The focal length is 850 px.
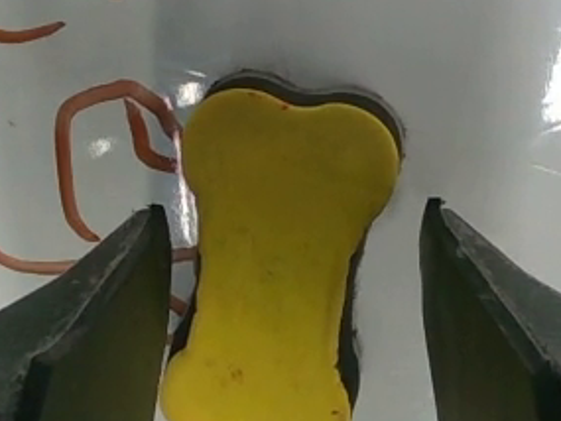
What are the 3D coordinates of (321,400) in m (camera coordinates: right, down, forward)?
(0.008, 0.033, 0.154)

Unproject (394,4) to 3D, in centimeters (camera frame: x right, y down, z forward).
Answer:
(2.0, -3.6, 14.7)

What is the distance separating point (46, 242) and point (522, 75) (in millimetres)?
101

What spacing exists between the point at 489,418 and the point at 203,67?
0.284 feet

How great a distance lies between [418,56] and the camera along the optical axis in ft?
0.493

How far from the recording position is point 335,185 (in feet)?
0.447

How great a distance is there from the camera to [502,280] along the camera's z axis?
108 millimetres

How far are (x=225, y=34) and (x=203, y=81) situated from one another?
0.033 feet

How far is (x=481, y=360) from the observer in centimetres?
10.1

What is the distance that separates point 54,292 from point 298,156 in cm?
4.7

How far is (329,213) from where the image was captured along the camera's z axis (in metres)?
0.138

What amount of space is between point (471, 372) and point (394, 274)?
63mm

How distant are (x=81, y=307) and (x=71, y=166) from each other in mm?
76

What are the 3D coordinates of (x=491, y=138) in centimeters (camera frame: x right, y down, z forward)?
(3.9, -1.3, 15.4)

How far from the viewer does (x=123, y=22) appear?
15.6cm

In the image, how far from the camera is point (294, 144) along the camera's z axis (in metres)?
0.136

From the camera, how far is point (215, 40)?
0.507 ft

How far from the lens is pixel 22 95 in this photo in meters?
0.165
